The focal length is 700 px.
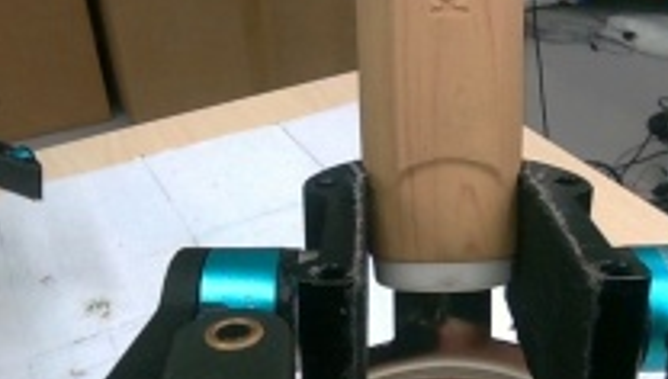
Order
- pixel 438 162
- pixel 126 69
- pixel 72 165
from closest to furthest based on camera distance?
pixel 438 162 < pixel 72 165 < pixel 126 69

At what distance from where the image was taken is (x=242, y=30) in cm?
201.7

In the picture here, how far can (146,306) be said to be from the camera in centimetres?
46.1

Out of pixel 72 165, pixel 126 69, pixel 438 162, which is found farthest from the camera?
pixel 126 69

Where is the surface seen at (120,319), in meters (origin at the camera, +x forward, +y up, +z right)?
(0.450, -0.083, -0.135)

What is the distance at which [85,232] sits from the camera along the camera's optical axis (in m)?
0.532

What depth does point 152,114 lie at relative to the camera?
6.561 feet

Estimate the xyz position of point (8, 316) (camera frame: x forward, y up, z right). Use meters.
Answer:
(0.459, -0.082, -0.210)

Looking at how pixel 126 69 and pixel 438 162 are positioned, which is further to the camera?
pixel 126 69

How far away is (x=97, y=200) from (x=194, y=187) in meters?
0.076

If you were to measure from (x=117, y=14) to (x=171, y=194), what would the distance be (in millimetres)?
1404

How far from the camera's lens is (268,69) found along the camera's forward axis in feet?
6.927

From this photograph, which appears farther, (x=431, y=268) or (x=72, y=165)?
(x=72, y=165)

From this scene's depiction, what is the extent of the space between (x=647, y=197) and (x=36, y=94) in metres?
1.614

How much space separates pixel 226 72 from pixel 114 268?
161.3 cm

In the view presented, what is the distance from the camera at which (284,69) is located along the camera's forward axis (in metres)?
2.140

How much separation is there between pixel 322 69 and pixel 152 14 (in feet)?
1.837

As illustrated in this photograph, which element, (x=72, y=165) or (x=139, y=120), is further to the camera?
(x=139, y=120)

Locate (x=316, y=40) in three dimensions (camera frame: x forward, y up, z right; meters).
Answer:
(2.146, 0.456, -0.050)

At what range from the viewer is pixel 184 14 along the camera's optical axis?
191.7 centimetres

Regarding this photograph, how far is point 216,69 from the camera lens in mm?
2032

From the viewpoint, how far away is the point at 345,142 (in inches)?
24.90

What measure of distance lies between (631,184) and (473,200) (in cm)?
176.9
